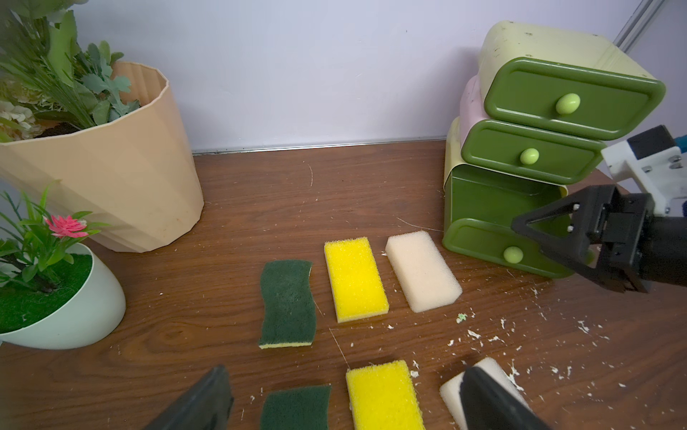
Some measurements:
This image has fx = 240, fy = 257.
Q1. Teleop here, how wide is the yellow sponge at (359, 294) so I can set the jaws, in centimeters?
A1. A gripper closing on the yellow sponge at (359, 294) needs an opening of about 6.8 cm.

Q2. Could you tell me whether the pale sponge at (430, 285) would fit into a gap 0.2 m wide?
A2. Yep.

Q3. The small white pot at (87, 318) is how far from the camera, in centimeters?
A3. Along the camera's viewing axis, the small white pot at (87, 318) is 25.5 cm out.

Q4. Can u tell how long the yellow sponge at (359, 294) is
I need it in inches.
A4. At its longest, the yellow sponge at (359, 294) measures roughly 4.4 in.

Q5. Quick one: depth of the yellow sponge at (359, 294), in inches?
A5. The yellow sponge at (359, 294) appears at a camera distance of 12.8 in.

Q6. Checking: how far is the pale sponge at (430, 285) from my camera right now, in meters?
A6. In this image, the depth of the pale sponge at (430, 285) is roughly 0.337 m.

